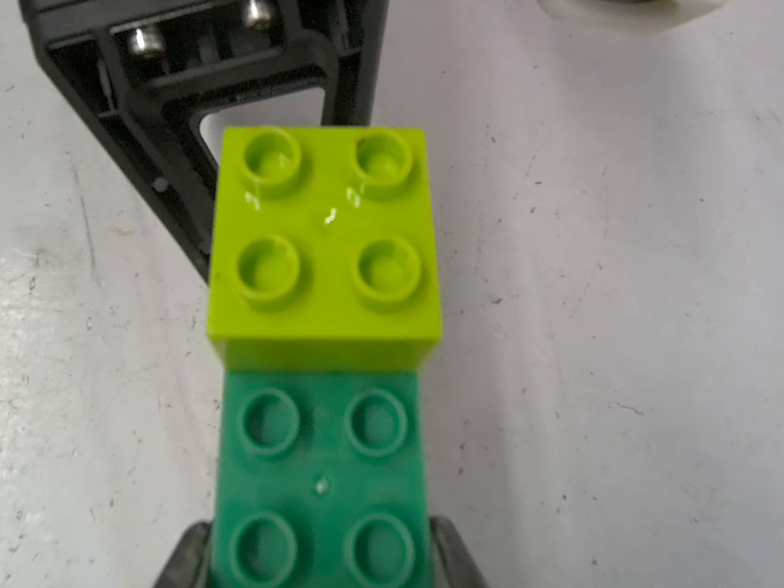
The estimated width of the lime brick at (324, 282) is 32 mm.
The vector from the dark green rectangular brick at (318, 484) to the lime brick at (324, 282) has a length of 27 mm.
